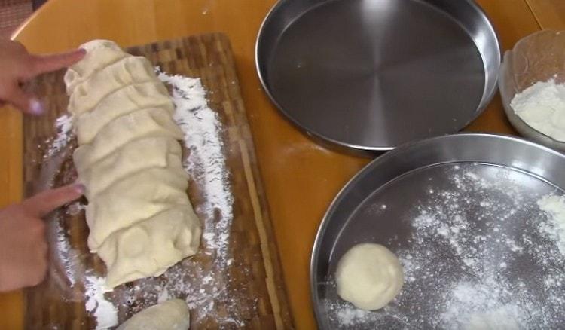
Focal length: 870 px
(1) More than 0.2m wide: is that true of the dough ball at (369, 276)?
Solution: no
(2) What's the biggest dimension of the sliced dough segment at (128, 133)?
Solution: 0.129m
(3) What's the depth to the dough ball at (369, 276)?
Solution: 0.997m
(4) The dough ball at (369, 276) is how far from the sliced dough segment at (128, 133)?
Solution: 0.343m
